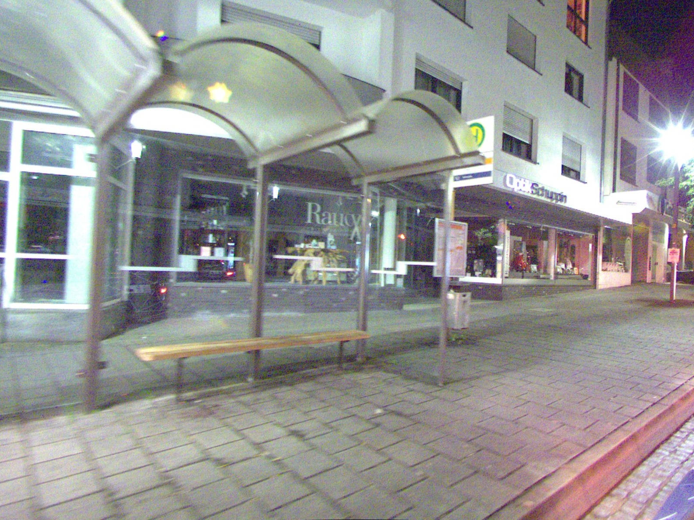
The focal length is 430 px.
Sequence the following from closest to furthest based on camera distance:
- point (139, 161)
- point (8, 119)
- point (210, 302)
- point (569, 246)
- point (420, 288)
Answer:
point (8, 119) < point (139, 161) < point (210, 302) < point (420, 288) < point (569, 246)

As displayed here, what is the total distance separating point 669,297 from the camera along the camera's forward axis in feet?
46.1

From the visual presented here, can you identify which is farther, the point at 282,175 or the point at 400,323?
the point at 282,175

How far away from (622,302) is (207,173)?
39.4 feet

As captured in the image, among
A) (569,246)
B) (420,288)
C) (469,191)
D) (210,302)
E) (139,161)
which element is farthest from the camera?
(569,246)

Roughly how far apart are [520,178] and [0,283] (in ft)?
35.6

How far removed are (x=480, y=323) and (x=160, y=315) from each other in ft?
20.4

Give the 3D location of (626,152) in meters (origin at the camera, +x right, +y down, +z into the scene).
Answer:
(12.39, -4.60, 18.67)

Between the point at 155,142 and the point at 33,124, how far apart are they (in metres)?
1.88

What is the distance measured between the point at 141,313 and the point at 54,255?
4476mm

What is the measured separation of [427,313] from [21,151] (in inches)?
316

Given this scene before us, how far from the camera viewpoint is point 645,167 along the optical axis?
66.1ft

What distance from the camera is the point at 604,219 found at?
17.8 metres

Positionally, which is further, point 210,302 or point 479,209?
point 479,209

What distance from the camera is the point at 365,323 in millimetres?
8340

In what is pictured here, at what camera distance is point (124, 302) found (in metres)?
7.54

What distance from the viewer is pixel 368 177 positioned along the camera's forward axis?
554 cm

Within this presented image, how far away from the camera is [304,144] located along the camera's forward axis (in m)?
3.96

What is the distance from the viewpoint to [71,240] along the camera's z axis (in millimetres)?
6587

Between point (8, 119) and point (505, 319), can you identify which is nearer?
point (8, 119)

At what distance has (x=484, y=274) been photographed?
44.5 feet

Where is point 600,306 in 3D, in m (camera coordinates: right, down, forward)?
(6.92, 1.22, 11.55)

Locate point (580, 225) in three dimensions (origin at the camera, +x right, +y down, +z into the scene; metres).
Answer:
(9.14, -1.30, 16.57)
